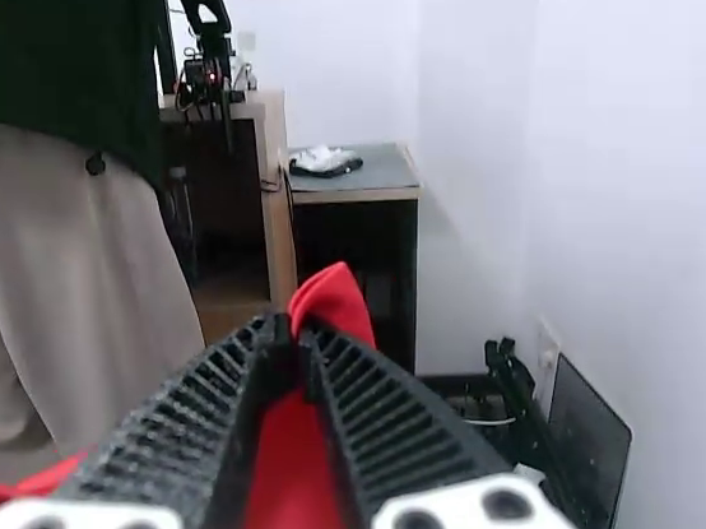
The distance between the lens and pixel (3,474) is 0.589 metres.
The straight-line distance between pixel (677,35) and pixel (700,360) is 0.328 metres.
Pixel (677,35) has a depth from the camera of 0.570 metres.
